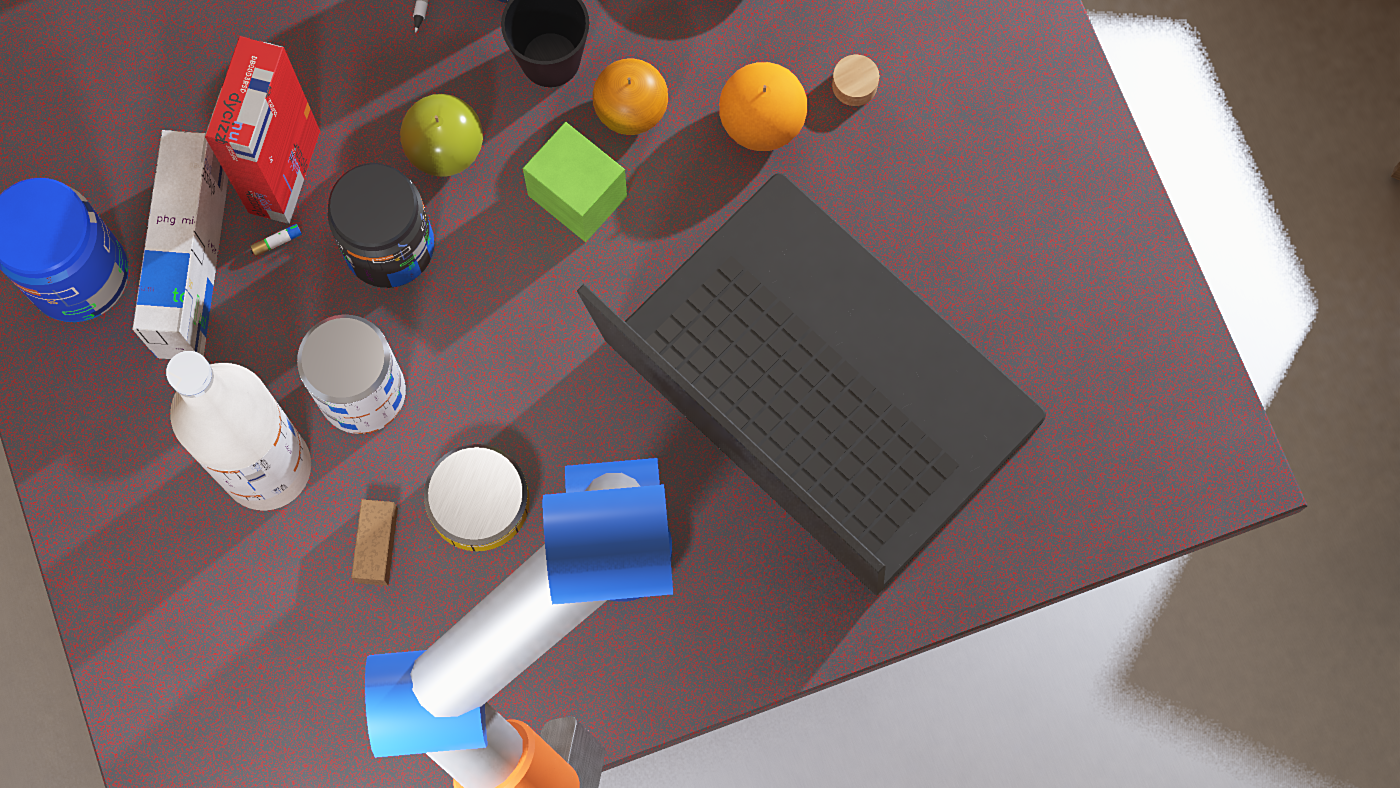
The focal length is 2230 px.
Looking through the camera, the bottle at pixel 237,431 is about one hundred sixty-five centimetres away.
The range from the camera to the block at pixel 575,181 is one hundred eighty-five centimetres.
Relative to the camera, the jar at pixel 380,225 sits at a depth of one hundred eighty centimetres.
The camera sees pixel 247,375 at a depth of one hundred sixty-eight centimetres.
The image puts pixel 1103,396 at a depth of one hundred eighty-eight centimetres.
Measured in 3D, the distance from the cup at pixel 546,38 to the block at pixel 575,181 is seventeen centimetres.
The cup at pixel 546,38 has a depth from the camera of one hundred ninety-six centimetres.
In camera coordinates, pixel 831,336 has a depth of one hundred eighty-eight centimetres.
